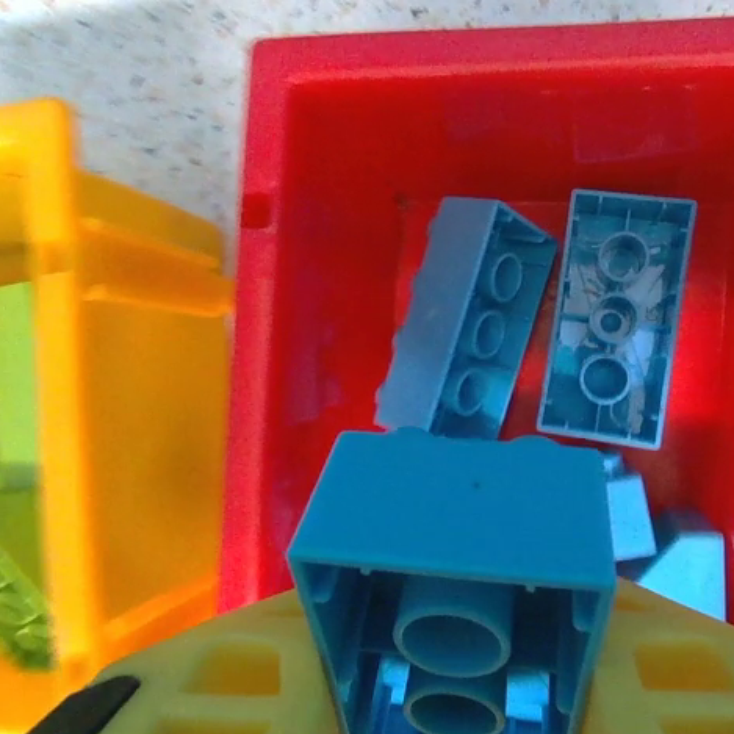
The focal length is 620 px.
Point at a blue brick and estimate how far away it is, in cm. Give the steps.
Pixel: (449, 559)
Endpoints: (298, 590), (614, 590)
Apparent size = 614 - 298 = 316 px
True size ~ 3.1 cm
Depth = focal length * true size / apparent size = 620 * 3.1 / 316 = 6.1 cm
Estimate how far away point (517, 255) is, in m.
0.167
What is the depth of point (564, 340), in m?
0.164
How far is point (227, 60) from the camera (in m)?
0.208
